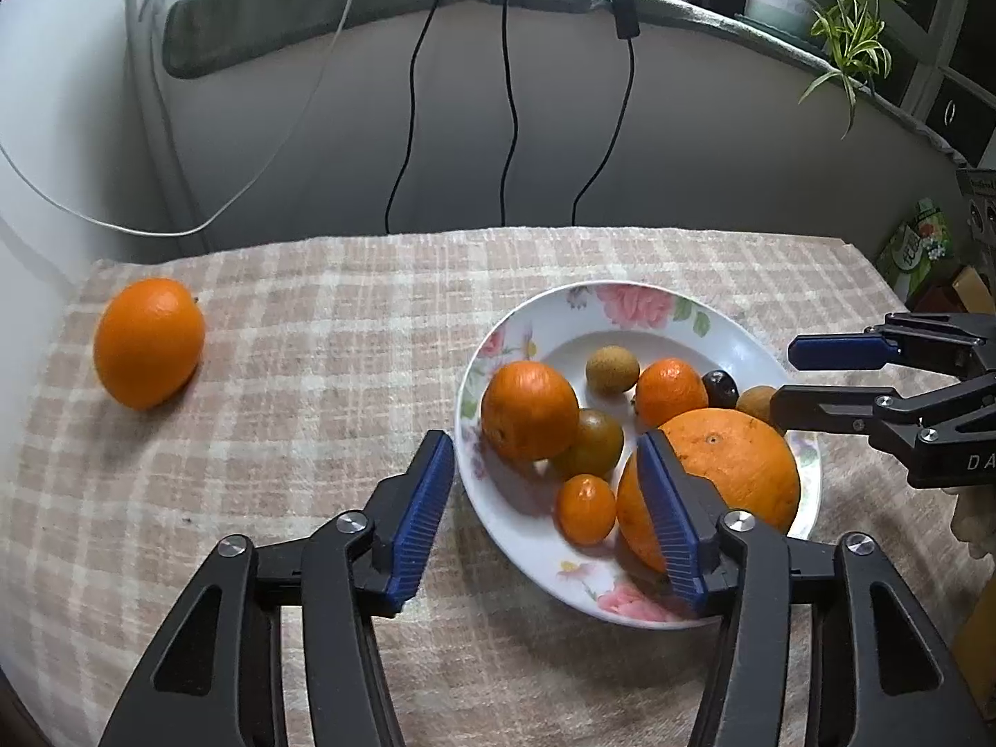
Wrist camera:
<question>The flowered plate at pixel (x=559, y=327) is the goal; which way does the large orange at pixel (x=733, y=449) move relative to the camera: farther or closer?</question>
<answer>Farther</answer>
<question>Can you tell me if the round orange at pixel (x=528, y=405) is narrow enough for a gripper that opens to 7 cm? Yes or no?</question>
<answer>Yes</answer>
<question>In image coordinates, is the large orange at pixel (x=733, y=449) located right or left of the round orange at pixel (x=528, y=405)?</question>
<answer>Right</answer>
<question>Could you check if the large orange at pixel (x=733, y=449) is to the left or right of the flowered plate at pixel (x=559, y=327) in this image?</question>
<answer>Right</answer>
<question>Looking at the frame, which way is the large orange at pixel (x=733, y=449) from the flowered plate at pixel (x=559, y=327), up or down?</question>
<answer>Down</answer>
